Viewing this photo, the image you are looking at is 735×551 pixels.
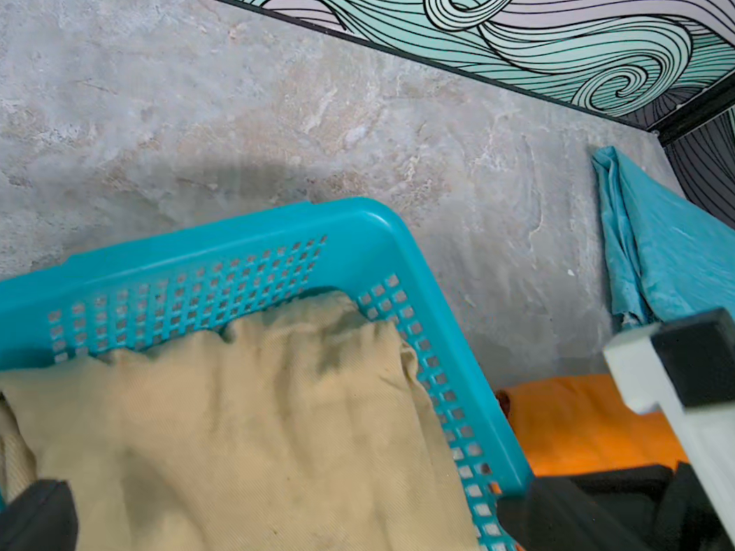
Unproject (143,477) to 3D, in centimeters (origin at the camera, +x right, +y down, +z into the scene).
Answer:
(-12.6, 10.5, 25.6)

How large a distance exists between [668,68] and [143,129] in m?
0.745

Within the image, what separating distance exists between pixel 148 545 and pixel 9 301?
13.7 cm

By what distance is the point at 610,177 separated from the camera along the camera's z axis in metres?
0.641

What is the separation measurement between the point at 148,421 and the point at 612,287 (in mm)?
509

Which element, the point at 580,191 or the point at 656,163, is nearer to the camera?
the point at 580,191

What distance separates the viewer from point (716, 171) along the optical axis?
2.658 ft

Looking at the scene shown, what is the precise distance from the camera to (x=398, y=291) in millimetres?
343

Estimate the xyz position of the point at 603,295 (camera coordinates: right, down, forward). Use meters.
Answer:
(0.261, 0.017, 0.580)

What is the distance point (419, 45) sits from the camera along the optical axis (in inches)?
23.74

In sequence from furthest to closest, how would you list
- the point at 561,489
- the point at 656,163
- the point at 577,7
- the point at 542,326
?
the point at 656,163 > the point at 577,7 > the point at 542,326 > the point at 561,489

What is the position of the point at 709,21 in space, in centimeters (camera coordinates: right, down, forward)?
(44.7, -32.0, 66.8)

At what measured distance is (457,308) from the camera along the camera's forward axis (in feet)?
1.516

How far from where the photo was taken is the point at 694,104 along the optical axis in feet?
2.656

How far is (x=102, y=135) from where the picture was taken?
343 mm

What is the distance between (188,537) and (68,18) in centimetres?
40.1

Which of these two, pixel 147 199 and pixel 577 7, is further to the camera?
pixel 577 7

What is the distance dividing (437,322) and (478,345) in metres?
0.146

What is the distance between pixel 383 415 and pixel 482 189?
0.308m

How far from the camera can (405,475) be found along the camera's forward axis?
324mm

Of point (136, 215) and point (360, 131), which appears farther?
point (360, 131)

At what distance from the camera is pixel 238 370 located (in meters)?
0.309

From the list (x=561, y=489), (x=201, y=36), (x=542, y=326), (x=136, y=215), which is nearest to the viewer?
(x=561, y=489)
